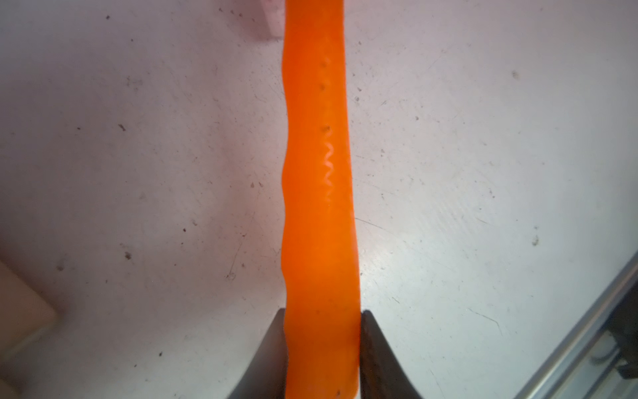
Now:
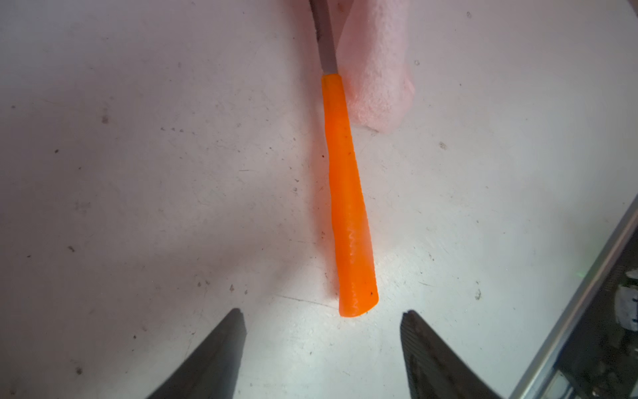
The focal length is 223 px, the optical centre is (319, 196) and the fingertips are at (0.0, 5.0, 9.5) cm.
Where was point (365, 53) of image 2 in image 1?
out of view
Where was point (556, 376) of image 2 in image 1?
[603, 336]
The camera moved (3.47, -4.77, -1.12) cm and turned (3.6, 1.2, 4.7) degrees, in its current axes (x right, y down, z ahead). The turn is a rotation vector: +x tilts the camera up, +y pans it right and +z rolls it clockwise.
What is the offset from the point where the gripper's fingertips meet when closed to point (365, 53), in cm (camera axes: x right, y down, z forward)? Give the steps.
Same point in image 1: out of view, so can't triangulate
Depth ≈ 13.3 cm
Right of the camera ≈ 2.7 cm
Down from the camera ≈ -8.0 cm
From the fingertips = (right, down, depth) − fingertips = (2.7, -8.0, 13.3) − (0.0, 5.0, 9.5) = (2.7, -13.0, 3.8) cm
Between the fingers? no
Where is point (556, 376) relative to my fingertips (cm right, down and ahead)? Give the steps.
Same point in image 1: (603, 336)
Lens distortion: small
With the camera's turn undone = (603, 336) rotated by (-3.6, -1.2, -4.7) degrees = (613, 328)
Disparity in x = 613 − 556 = 57 px
Pixels from centre = 613 − 319 = 294 px
Depth = (focal length × move right − pixels from centre × move ahead) / disparity = (223 × 3.47 − 294 × (-1.12)) / 57 = (773.81 − (-329.28)) / 57 = 1103.09 / 57 = 19.4 cm
Right of the camera ≈ 20.6 cm
Down from the camera ≈ 14.8 cm
From the fingertips = (right, down, depth) − fingertips = (20.6, 14.8, 19.4) − (0.0, 5.0, 9.5) = (20.6, 9.8, 9.9) cm
Between the fingers? no
